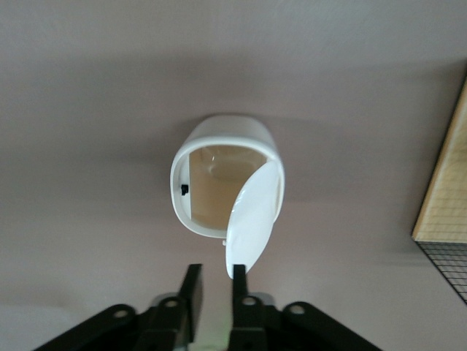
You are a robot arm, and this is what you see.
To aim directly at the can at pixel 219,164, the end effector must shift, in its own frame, up.
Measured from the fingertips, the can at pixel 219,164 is 30.0 cm away.
